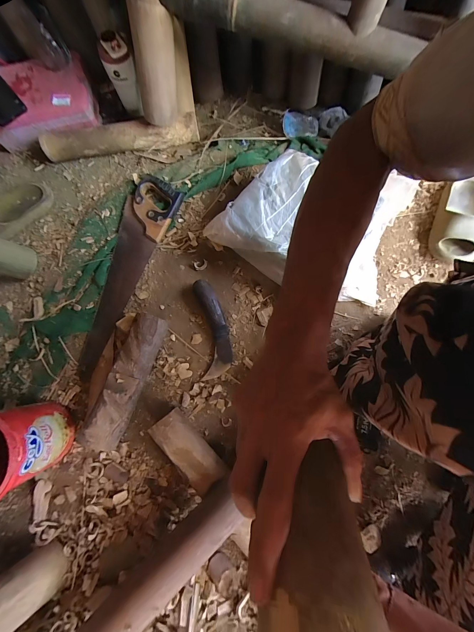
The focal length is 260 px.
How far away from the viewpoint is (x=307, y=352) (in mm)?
211

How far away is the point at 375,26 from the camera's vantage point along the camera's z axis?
1.434ft

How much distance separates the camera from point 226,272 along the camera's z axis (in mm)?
617

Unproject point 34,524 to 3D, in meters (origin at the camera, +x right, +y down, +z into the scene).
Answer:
(-0.387, 0.398, 0.489)

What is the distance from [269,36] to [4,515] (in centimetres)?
105.3

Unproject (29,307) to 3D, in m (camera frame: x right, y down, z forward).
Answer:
(-0.485, -0.019, 0.597)

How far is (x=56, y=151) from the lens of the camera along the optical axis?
2.062 feet

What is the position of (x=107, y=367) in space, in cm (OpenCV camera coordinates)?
(-28.7, 11.5, 56.5)

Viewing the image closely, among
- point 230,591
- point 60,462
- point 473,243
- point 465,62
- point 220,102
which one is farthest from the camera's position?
point 220,102

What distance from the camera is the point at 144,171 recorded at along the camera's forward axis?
66.7 centimetres

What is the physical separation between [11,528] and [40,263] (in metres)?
0.56

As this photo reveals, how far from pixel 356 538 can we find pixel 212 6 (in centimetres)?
72.3

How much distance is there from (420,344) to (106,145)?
78.4 cm

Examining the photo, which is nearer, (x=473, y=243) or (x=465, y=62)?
(x=465, y=62)

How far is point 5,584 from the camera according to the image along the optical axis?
0.40 meters

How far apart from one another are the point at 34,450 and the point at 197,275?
44.6 centimetres

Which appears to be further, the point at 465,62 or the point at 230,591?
the point at 230,591

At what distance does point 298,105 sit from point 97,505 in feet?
3.60

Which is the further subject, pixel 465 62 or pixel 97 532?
pixel 97 532

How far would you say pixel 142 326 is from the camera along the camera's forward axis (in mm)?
530

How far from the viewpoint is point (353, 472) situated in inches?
7.46

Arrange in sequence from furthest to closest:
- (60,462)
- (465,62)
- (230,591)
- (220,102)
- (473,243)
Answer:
(220,102)
(473,243)
(60,462)
(230,591)
(465,62)

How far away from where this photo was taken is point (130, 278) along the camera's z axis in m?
0.61
